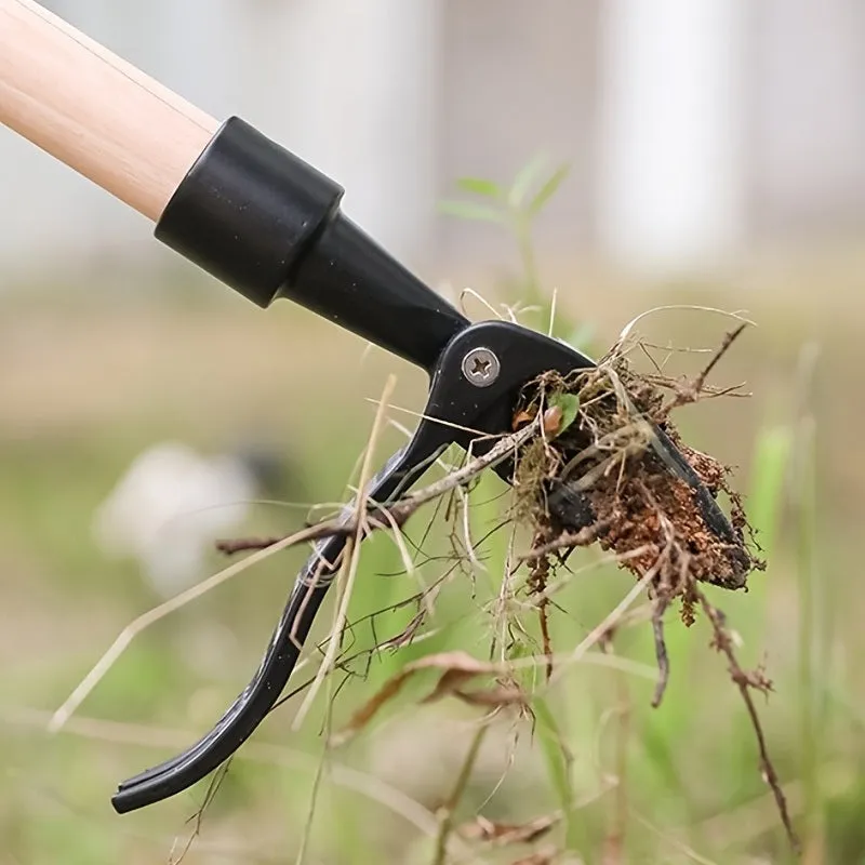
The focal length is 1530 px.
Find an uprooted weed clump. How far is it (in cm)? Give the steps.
Position in the image: (628, 481)
Edges: (529, 384), (743, 587)
Apparent size = √((743 - 529)² + (587 - 384)²) = 295 px
True size ≈ 6.4 cm
Depth = focal length · true size / apparent size = 1530 · 6.4 / 295 = 33.2 cm
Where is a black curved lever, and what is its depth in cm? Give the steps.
Position in the image: (388, 487)
Edges: (124, 811), (535, 335)
Apparent size = √((535 - 124)² + (811 - 335)²) = 629 px
True size ≈ 13.6 cm
Depth = focal length · true size / apparent size = 1530 · 13.6 / 629 = 33.1 cm
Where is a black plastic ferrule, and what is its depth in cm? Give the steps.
Position in the image: (298, 244)
Edges: (188, 173), (446, 344)
Apparent size = √((446 - 188)² + (344 - 173)²) = 310 px
True size ≈ 6.5 cm
Depth = focal length · true size / apparent size = 1530 · 6.5 / 310 = 32.1 cm
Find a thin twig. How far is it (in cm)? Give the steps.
Position in the image: (752, 708)
Edges: (697, 589), (799, 851)
Apparent size = √((799 - 697)² + (851 - 589)²) = 281 px
True size ≈ 5.8 cm
Depth = focal length · true size / apparent size = 1530 · 5.8 / 281 = 31.6 cm
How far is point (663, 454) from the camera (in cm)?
32.9
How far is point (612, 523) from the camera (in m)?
0.325
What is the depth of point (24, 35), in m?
0.320
